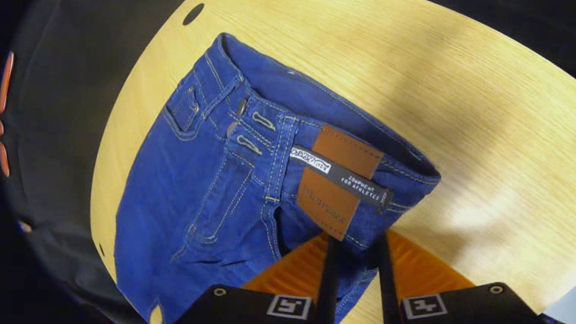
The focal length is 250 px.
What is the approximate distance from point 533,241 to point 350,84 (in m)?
0.18

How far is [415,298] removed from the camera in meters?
0.06

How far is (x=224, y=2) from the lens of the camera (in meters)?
0.28

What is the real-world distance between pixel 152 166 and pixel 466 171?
0.34m

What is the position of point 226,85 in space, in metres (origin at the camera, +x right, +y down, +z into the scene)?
(-0.064, -0.082, 0.224)

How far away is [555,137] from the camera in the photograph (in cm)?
7.9

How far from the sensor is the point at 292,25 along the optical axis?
0.657 feet

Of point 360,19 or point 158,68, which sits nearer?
point 360,19

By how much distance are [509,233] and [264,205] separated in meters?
0.16

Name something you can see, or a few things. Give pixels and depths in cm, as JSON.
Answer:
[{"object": "waist", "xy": [337, 156], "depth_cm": 12.4}, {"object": "jeans", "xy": [208, 179], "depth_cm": 21.5}]

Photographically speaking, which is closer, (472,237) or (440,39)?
(472,237)

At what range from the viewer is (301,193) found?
0.14 meters

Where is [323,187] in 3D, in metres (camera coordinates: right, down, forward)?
(0.019, 0.015, 0.129)

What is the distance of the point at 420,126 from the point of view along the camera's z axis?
0.13 m

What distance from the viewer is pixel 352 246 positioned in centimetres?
11.9

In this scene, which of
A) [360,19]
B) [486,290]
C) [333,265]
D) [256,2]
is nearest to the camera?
[486,290]

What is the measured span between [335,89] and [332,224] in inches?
4.25

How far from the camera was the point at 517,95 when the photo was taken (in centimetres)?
9.5
